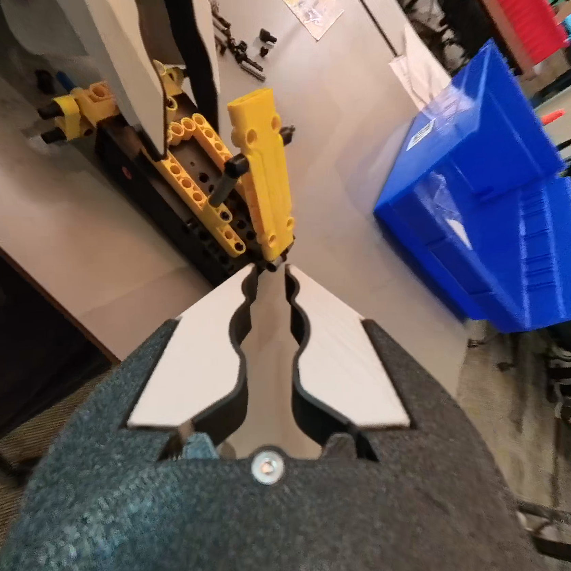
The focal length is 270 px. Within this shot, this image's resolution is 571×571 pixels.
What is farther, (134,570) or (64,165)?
(64,165)

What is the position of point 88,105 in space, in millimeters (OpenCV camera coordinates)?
(-91, -82, 125)

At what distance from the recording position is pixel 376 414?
0.216 ft

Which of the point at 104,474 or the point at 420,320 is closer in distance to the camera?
the point at 104,474

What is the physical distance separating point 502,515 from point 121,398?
0.273 feet

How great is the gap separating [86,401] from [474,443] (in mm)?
91

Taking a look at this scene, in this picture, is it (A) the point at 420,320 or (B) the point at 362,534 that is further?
(A) the point at 420,320

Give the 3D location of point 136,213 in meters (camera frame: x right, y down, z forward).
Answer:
(-0.085, -0.040, 0.154)

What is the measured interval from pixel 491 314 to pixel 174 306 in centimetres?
31.4

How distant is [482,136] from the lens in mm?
426

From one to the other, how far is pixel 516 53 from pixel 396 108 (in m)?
1.375

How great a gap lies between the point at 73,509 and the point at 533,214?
52.4 centimetres

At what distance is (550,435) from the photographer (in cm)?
206.0

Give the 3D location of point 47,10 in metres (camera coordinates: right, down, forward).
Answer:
(-0.091, -0.104, 0.104)

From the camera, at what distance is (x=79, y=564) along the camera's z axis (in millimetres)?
38

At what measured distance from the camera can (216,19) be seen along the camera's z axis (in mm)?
237

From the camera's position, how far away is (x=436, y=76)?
557 millimetres

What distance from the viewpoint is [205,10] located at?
146 mm

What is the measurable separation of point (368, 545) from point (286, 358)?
0.139 metres

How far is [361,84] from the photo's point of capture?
1.199 feet

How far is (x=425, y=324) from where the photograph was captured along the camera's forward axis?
284 millimetres

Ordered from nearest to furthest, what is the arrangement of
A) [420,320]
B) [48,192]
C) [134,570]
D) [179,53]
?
[134,570], [48,192], [179,53], [420,320]

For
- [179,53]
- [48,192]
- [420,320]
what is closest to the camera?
[48,192]
